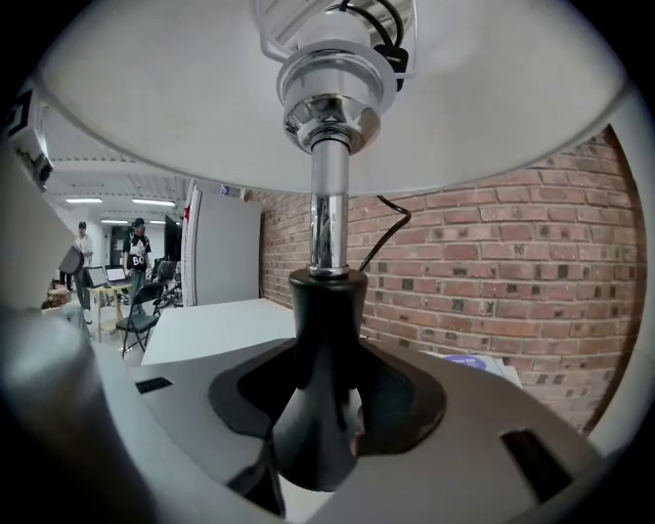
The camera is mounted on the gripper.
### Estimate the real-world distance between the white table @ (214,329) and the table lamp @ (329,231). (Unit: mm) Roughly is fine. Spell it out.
Six hundred forty-eight millimetres.

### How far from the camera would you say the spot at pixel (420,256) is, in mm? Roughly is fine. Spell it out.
Four hundred eighty-seven millimetres.

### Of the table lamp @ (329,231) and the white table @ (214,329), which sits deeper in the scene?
The white table.

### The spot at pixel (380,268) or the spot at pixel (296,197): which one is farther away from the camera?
The spot at pixel (296,197).

